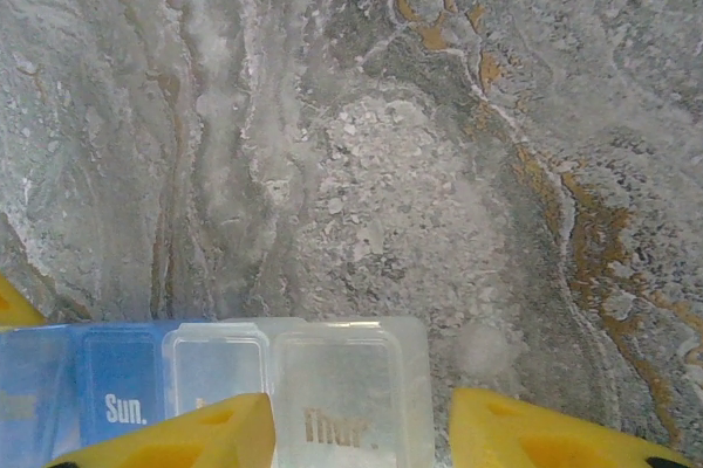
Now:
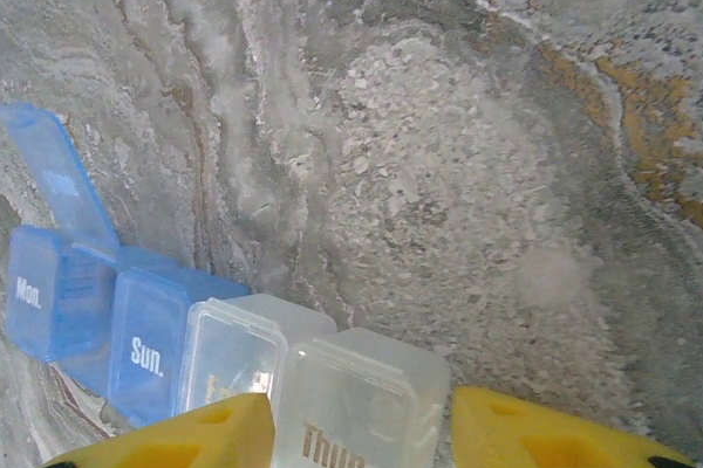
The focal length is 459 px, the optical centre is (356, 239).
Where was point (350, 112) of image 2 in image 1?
[335, 154]
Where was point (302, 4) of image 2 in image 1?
[308, 33]
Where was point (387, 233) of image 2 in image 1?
[347, 275]
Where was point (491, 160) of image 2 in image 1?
[454, 235]
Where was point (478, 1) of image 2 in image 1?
[473, 87]
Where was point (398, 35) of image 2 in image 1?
[394, 94]
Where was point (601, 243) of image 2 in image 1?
[531, 333]
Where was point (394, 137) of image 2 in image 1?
[371, 189]
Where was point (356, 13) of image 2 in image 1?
[359, 60]
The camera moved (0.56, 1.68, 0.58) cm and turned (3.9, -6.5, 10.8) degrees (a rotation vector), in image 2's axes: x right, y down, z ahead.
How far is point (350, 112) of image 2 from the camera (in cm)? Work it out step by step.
Match in image 1: (335, 154)
Lens distortion: small
With the camera's turn undone = (335, 154) rotated by (-3.9, 6.5, -10.8) degrees = (374, 186)
Parallax in y = 186 - 112 = 74 px
Pixels from centre = 186 - 239 = -53 px
Depth = (focal length * move down - pixels from centre * move ahead) / parallax = (459 * 1.68 - (-53) * 0.58) / 74 = (771.12 - (-30.74)) / 74 = 801.86 / 74 = 10.8 cm
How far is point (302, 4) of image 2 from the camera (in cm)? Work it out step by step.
Match in image 1: (308, 33)
Lens distortion: small
With the camera's turn undone = (308, 33) rotated by (-3.9, 6.5, -10.8) degrees = (327, 78)
Parallax in y = 78 - 4 = 74 px
Pixels from centre = 78 - 239 = -161 px
Depth = (focal length * move down - pixels from centre * move ahead) / parallax = (459 * 1.68 - (-161) * 0.58) / 74 = (771.12 - (-93.38)) / 74 = 864.5 / 74 = 11.7 cm
